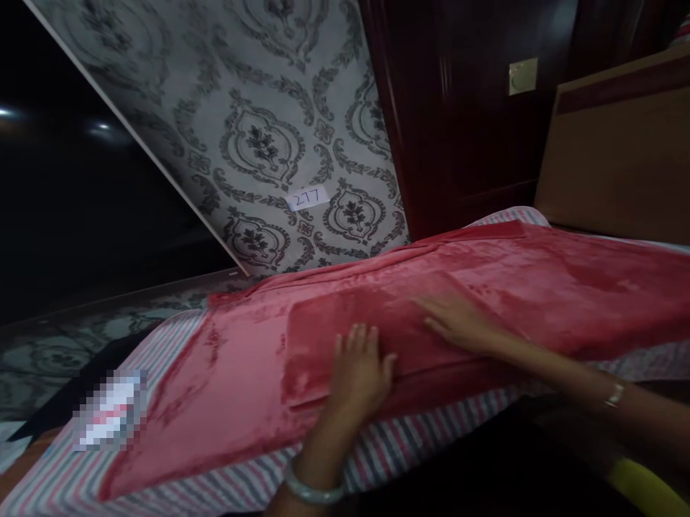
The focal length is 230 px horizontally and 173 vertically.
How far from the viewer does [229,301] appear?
81.1 cm

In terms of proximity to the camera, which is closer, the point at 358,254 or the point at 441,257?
the point at 441,257

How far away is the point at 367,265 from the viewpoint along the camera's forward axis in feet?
2.500

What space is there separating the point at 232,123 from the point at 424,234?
73.2 cm

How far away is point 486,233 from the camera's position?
822 mm

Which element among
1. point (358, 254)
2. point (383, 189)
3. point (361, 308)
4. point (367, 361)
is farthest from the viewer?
point (358, 254)

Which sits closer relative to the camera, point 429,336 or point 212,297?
point 429,336

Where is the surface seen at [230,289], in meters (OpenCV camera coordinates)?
(-0.445, 0.161, 0.897)

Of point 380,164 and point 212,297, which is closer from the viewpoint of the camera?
point 380,164

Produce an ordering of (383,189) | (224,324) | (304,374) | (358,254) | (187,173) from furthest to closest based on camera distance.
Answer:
(358,254) > (383,189) > (224,324) > (187,173) > (304,374)

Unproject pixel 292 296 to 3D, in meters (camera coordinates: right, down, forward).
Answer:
(-0.166, 0.161, 0.735)

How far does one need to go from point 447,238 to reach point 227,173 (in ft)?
2.487

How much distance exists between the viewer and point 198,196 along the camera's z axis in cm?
65.5

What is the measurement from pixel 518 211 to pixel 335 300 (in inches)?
33.20

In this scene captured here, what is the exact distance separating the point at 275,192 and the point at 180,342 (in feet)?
2.109

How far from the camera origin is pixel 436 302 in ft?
1.224

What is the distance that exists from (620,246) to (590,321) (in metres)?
0.364

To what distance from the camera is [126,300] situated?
0.799 m

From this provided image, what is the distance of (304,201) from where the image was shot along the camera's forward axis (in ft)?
2.370

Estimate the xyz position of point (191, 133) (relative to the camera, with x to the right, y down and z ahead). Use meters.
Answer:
(-0.379, -0.404, 0.570)

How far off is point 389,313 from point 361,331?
104 mm

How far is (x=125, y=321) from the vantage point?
0.864 m

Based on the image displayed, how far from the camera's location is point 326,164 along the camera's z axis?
2.227ft
